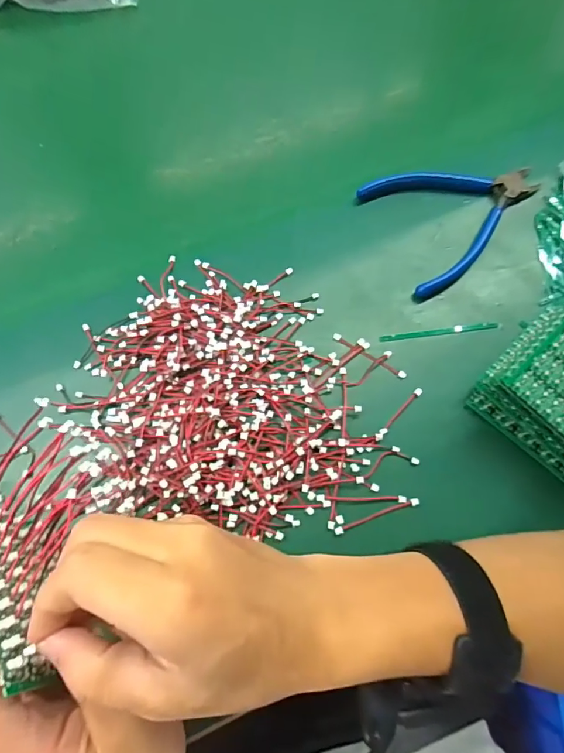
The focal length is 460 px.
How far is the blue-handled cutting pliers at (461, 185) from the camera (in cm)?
36.5
